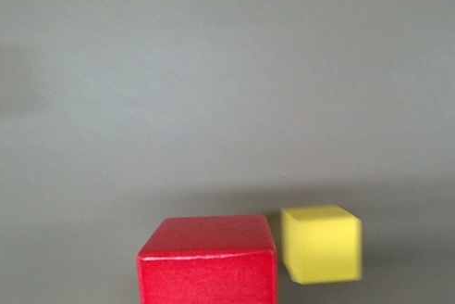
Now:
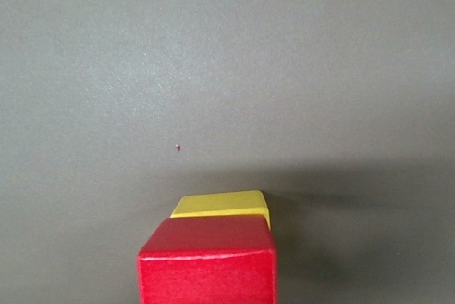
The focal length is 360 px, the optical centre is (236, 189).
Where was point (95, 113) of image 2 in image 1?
[229, 147]
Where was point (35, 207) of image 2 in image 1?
[181, 211]
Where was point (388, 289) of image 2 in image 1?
[425, 274]
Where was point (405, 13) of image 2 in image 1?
[440, 85]
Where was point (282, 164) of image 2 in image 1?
[355, 184]
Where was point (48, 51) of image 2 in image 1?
[201, 104]
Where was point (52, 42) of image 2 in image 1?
[204, 98]
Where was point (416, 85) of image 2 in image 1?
[447, 133]
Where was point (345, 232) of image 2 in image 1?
[396, 232]
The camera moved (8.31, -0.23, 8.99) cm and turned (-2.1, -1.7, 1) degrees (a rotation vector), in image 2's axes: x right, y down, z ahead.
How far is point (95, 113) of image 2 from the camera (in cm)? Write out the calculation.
In image 1: (229, 147)
Lens distortion: small
Corrected for the turn = (229, 147) rotated by (2.1, 1.7, -1) degrees = (239, 134)
Shift in x = 239 - 95 = 144 px
Pixels from centre = 239 - 236 = 3 px
Depth = (focal length * move right - pixels from centre * move ahead) / shift = (360 * 8.31 - 3 * 8.99) / 144 = (2991.6 - 26.97) / 144 = 2964.63 / 144 = 20.6 cm
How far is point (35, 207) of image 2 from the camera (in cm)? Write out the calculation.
In image 1: (181, 211)
Lens distortion: small
Corrected for the turn = (181, 211) rotated by (2.1, 1.7, -1) degrees = (192, 199)
Shift in x = 192 - 35 = 157 px
Pixels from centre = 192 - 236 = -44 px
Depth = (focal length * move right - pixels from centre * move ahead) / shift = (360 * 8.31 - (-44) * 8.99) / 157 = (2991.6 - (-395.56)) / 157 = 3387.16 / 157 = 21.6 cm
